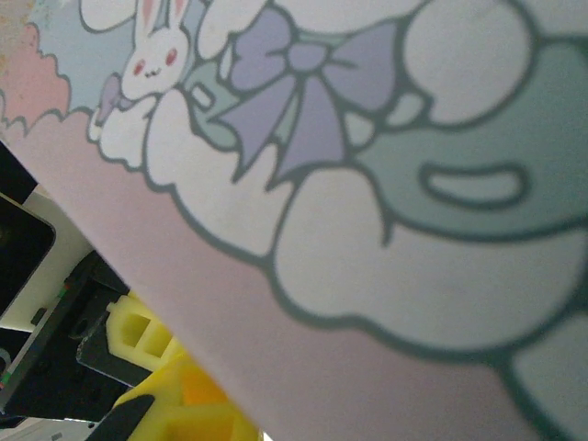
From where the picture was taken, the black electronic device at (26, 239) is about 116 millimetres away.
